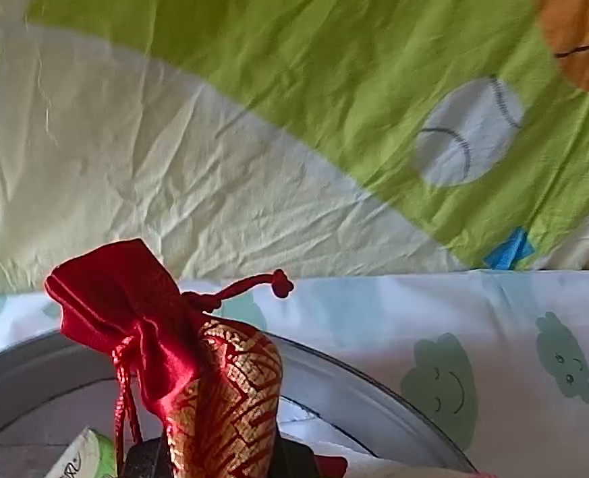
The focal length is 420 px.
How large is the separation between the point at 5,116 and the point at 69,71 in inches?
1.65

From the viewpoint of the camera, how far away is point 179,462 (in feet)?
0.247

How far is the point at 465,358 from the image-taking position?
223 millimetres

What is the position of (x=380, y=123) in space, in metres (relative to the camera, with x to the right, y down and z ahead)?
(0.045, -0.060, 0.205)

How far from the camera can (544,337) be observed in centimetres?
23.5

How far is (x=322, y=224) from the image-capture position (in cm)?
24.8

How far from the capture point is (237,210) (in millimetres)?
239

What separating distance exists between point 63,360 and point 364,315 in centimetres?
16.7

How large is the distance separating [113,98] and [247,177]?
3.26 inches

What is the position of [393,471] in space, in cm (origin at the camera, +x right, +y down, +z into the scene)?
(3.6, 7.5, 12.1)

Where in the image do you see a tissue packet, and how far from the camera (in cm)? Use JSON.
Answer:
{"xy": [77, 472], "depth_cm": 13.5}

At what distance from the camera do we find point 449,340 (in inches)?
9.09

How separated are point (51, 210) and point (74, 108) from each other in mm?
75

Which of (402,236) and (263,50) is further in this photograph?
(402,236)

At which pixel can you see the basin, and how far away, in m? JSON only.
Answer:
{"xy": [347, 378], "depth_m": 0.149}

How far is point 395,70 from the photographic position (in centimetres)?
18.5

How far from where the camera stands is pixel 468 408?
20.0cm

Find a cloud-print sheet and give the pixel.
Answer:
[582, 445]

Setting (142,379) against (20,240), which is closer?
(142,379)

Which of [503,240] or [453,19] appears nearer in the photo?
[453,19]
